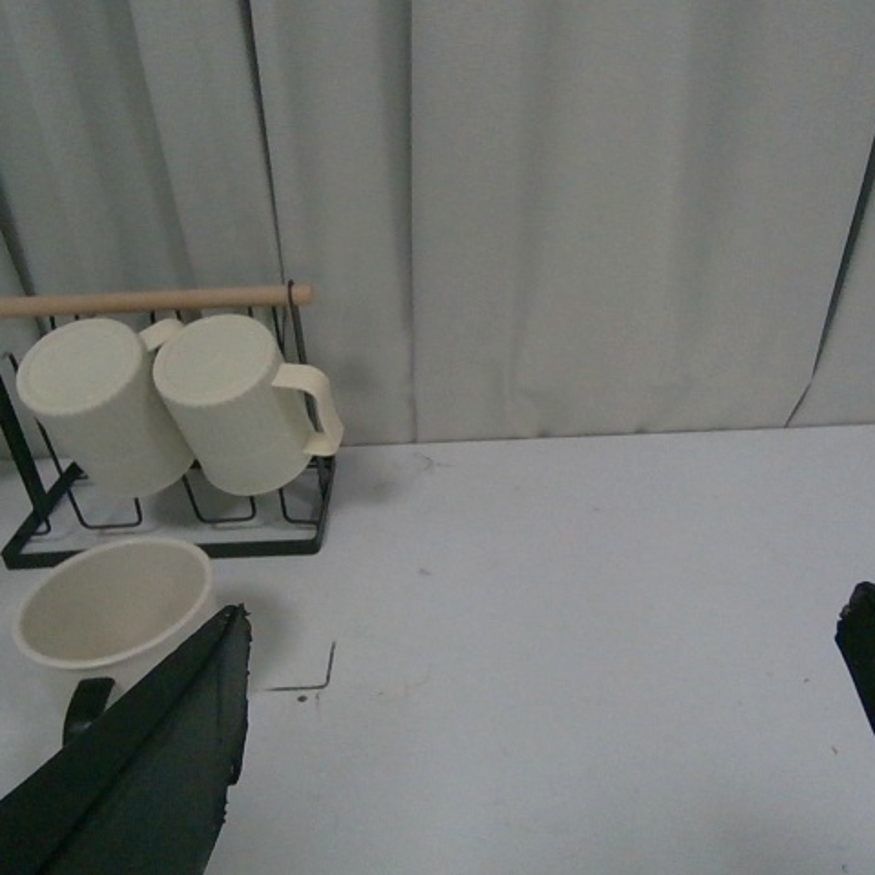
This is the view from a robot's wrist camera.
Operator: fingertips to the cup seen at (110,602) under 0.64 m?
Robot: yes
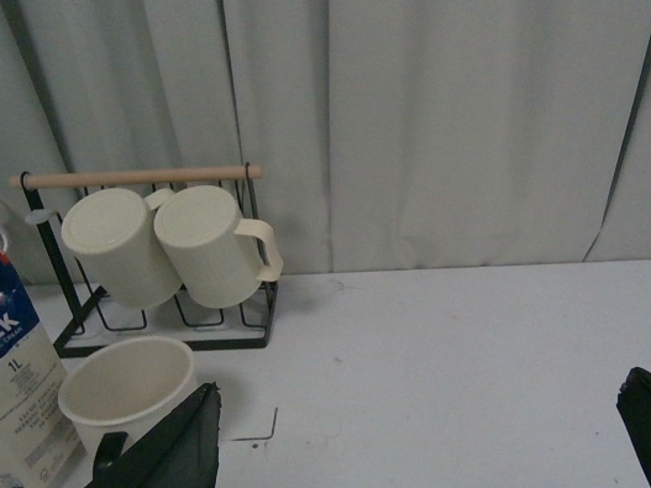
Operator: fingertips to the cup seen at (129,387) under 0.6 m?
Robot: yes
